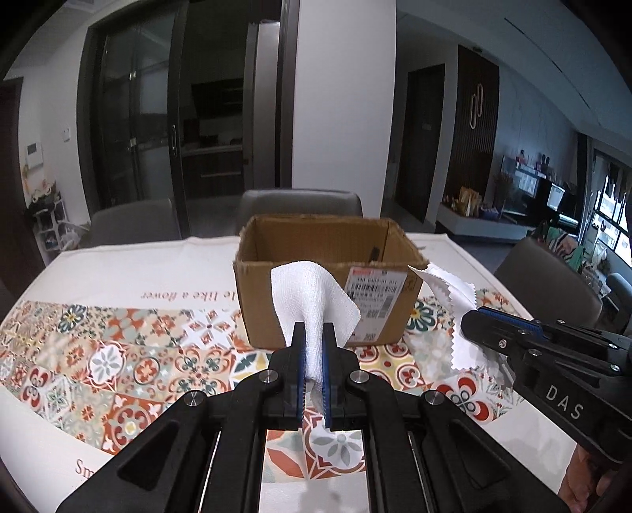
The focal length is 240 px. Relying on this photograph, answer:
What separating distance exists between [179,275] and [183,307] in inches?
4.60

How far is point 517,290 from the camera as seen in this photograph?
1.614 ft

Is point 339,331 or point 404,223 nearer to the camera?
point 339,331

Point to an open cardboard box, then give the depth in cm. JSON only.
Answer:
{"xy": [256, 302], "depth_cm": 28.8}

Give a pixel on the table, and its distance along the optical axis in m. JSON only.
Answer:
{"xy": [119, 264], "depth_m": 0.505}

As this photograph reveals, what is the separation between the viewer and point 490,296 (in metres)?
0.46

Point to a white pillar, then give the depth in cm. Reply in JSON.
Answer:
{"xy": [340, 99], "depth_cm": 112.0}

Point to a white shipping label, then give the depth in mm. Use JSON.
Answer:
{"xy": [377, 288], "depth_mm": 286}

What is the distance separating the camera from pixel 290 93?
3.539ft

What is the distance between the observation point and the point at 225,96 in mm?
2533

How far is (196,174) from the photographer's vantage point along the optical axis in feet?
9.52

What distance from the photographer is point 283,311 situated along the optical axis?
0.14m

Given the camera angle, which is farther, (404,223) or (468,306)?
(404,223)

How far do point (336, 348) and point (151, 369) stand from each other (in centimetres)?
33.4

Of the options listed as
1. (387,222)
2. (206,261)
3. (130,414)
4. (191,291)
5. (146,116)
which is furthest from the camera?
(146,116)

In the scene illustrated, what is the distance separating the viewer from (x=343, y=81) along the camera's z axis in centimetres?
106.1

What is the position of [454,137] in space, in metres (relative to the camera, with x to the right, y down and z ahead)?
(1.463, -1.365, 1.943)

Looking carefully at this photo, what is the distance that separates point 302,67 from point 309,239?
3.967 ft

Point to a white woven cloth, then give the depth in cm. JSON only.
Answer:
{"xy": [312, 296], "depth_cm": 13.3}

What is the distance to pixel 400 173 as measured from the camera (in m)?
3.28

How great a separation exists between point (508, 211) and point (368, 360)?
10.506 feet

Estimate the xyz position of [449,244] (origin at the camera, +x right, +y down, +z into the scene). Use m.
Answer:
(0.433, -0.077, 0.682)
